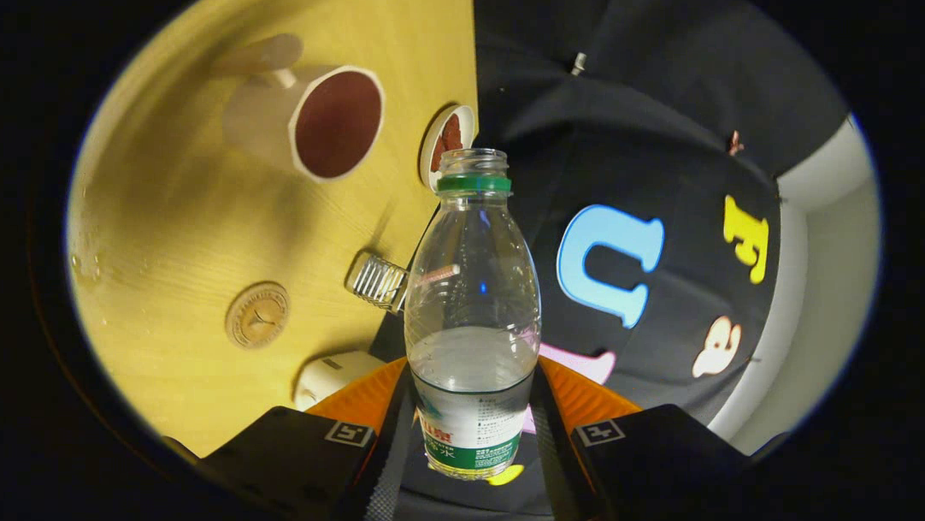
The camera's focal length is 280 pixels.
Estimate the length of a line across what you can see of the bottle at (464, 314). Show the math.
Real span ≈ 5.4 cm
Edge pixels: (405, 314), (539, 314)
Apparent span = 539 - 405 = 134 px
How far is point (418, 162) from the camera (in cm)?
50.6
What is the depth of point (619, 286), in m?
0.659
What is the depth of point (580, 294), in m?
0.659
